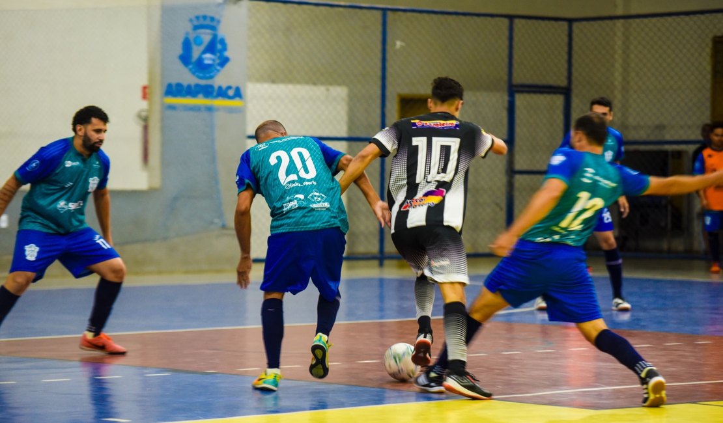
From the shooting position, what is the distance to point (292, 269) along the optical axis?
46.1ft

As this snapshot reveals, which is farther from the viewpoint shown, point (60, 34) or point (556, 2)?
point (556, 2)

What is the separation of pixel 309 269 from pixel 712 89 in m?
26.9

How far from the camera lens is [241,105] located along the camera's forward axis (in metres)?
33.4

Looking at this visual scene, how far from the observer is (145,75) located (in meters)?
31.9

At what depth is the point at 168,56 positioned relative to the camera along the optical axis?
32312 millimetres

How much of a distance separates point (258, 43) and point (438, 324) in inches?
664

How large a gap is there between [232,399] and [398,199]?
1.74 metres

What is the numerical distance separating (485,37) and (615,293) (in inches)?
702

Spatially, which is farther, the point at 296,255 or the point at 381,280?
the point at 381,280

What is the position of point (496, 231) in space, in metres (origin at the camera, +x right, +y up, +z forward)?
(2.44, -0.36, 41.59)

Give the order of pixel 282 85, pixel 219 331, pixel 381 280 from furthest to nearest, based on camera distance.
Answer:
1. pixel 282 85
2. pixel 381 280
3. pixel 219 331

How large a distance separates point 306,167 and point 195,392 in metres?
1.65

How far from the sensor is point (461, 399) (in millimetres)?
13297

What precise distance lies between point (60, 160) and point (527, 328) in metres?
5.38

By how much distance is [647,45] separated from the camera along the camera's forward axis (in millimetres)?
40781

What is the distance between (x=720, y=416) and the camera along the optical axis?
1209cm

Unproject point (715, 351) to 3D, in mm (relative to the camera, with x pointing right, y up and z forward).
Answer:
(2699, -1065, 17453)

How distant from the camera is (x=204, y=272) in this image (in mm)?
33094

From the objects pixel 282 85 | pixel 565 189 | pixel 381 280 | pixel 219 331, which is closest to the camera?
pixel 565 189

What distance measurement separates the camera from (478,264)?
120 ft

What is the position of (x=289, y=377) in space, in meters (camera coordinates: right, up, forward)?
(-0.47, -1.08, 14.95)

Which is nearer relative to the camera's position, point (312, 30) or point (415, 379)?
point (415, 379)
